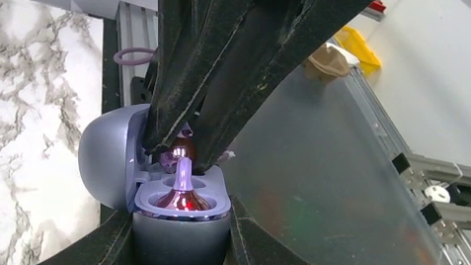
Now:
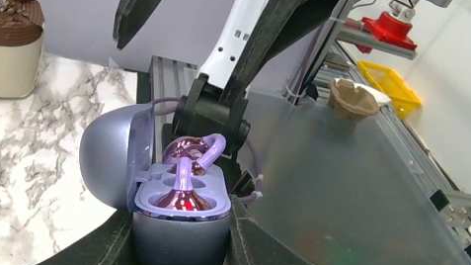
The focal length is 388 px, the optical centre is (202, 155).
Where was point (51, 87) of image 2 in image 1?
[7, 30]
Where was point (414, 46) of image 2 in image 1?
[383, 8]
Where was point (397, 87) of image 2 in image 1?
[359, 48]
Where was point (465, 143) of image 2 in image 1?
[418, 107]
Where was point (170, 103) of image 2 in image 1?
[139, 54]
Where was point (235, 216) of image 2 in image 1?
on the gripper
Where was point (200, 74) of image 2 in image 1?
moved
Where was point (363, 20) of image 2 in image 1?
out of view
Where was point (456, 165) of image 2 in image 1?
[408, 127]
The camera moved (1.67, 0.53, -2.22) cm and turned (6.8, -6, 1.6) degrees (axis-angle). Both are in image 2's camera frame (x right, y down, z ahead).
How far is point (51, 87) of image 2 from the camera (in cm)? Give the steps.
In image 1: (7, 30)
Lens distortion: small
Without the rotation = (7, 30) rotated by (-6.8, 6, -1.6) degrees = (58, 88)
Disparity in x = 58 - 51 = 7 px, too small to triangulate
Depth ≈ 60.0 cm
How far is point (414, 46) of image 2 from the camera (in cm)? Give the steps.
In image 1: (383, 8)
Lens distortion: small
Without the rotation = (383, 8) rotated by (-6.8, 6, -1.6) degrees = (423, 47)
Disparity in x = 423 - 414 = 9 px, too small to triangulate
Depth ≈ 133.2 cm
